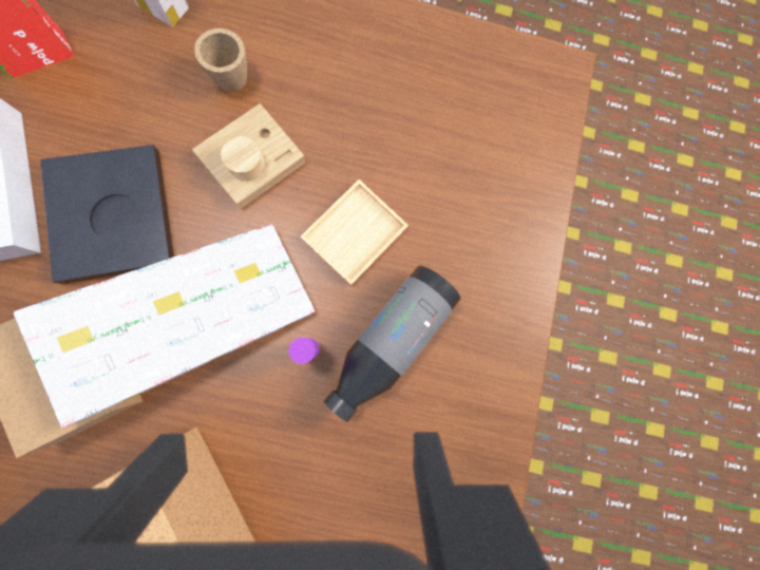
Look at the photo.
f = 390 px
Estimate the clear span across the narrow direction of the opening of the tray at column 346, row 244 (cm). 6.6
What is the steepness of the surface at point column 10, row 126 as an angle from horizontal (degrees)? 90
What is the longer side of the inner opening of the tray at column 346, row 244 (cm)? 8.2
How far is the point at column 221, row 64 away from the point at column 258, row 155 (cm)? 13.1
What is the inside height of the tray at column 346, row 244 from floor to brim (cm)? 0.8
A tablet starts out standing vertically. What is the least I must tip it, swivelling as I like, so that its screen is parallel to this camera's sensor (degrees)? 80
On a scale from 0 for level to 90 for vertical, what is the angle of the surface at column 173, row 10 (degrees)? 90
